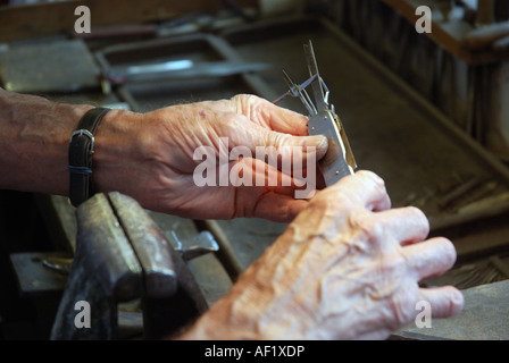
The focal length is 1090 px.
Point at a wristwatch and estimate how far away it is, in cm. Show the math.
Location: (83, 155)
Endpoints: (75, 205), (91, 109)
Span in pixels = sqrt((91 - 75)**2 + (205 - 109)**2) = 97 px
Actual span ~ 6.5 cm
Distance = focal length * actual span / span in pixels = 1090 * 6.5 / 97 = 73.0 cm
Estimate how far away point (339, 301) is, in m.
0.585
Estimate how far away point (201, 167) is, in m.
0.727
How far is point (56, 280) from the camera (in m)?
0.805
